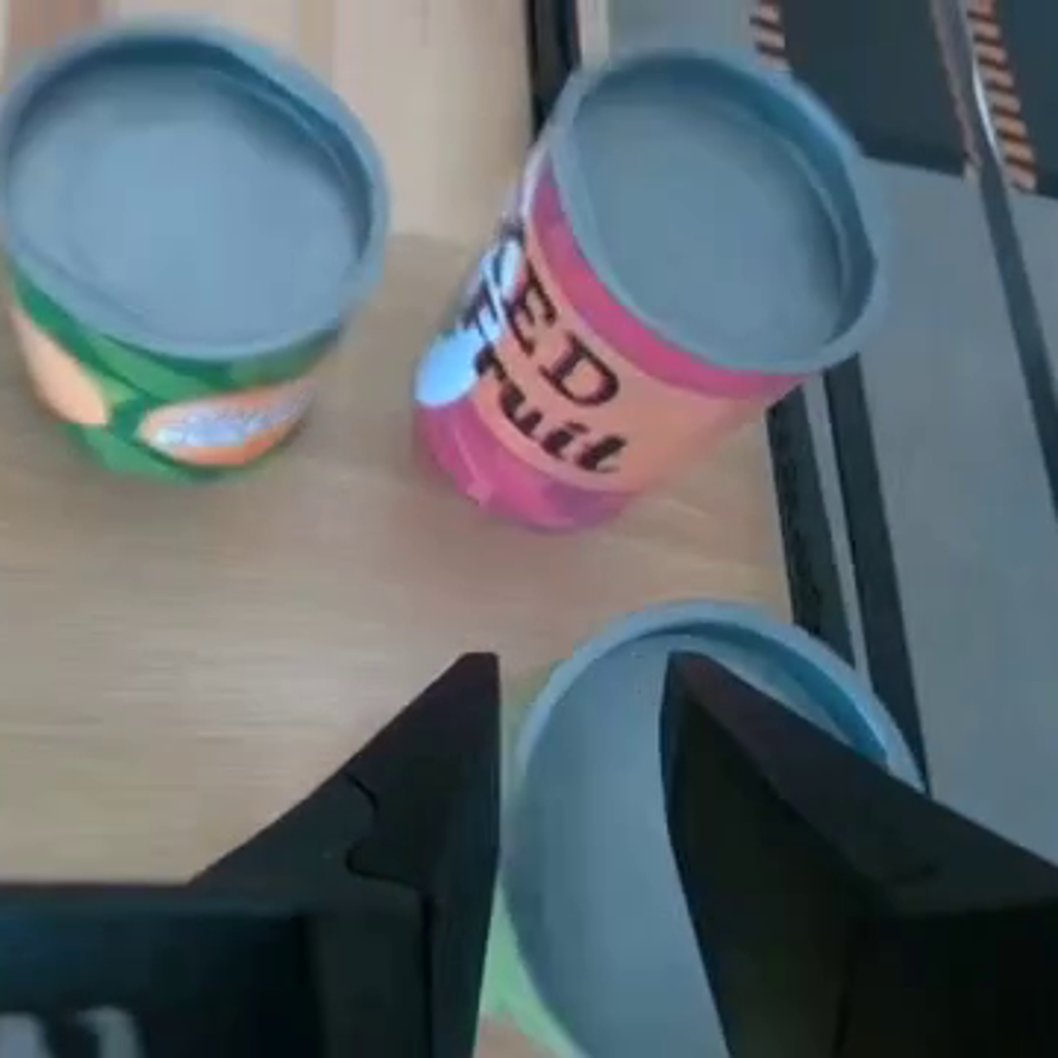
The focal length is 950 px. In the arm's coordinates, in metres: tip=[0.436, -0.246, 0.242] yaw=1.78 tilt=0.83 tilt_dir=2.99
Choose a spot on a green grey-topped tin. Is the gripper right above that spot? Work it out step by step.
Green grey-topped tin: pixel (180, 166)
Where the gripper would land: (371, 803)
Gap right in the image ≈ -0.052 m
Gap up in the image ≈ 0.090 m
Image right, in the arm's axes = (cos(yaw), sin(yaw)) = (cos(1.78), sin(1.78)) = (-0.208, 0.978)
Image up, in the arm's axes = (-sin(yaw), cos(yaw)) = (-0.978, -0.208)
Move = gap right · image right + gap up · image up = -0.052 · (-0.208, 0.978) + 0.090 · (-0.978, -0.208) = (-0.077, -0.070) m
Target = tip + move = (0.436, -0.246) + (-0.077, -0.070) = (0.359, -0.316) m
Distance to move = √((-0.077)² + (-0.070)²) = 0.104 m
Lined up (within 0.02 m)? 0.104 ≥ 0.02, so no
